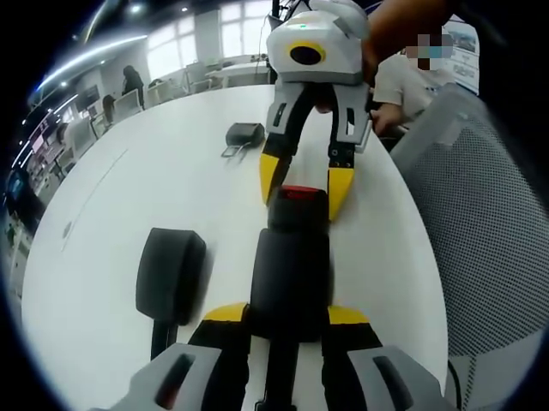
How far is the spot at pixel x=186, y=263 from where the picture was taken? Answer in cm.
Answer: 11.7 centimetres
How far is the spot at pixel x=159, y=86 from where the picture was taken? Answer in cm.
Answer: 223.8 centimetres
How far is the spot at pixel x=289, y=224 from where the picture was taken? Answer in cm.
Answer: 13.9 centimetres
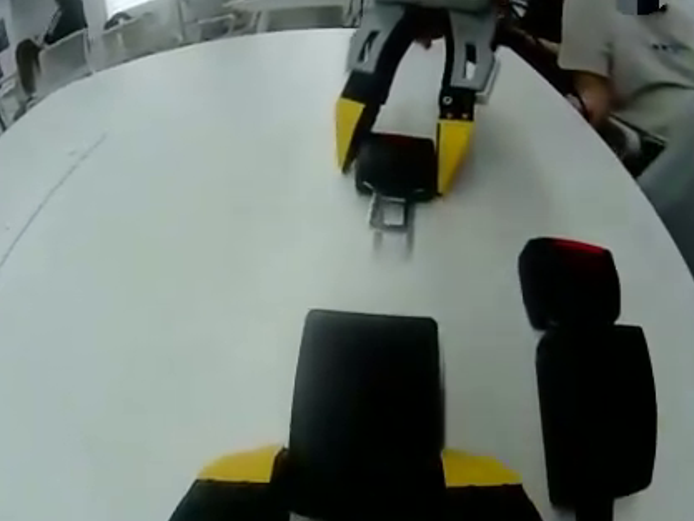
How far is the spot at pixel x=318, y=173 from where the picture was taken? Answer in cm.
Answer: 23.9 centimetres
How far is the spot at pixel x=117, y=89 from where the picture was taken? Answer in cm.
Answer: 46.1 centimetres
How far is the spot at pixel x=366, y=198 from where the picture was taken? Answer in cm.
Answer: 21.9 centimetres
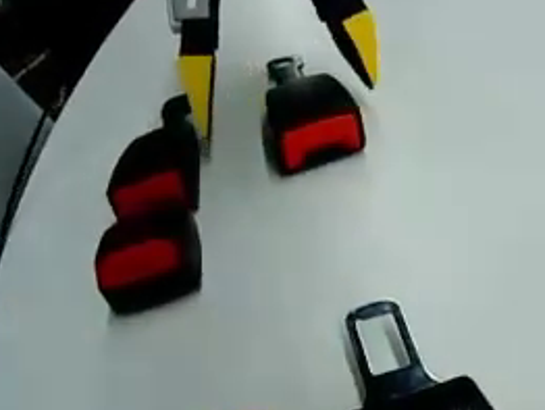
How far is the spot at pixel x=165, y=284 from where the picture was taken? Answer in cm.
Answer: 19.9 centimetres
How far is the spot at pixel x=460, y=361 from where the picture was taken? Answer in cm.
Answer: 13.9 centimetres
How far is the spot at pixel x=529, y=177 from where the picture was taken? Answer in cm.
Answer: 19.2 centimetres
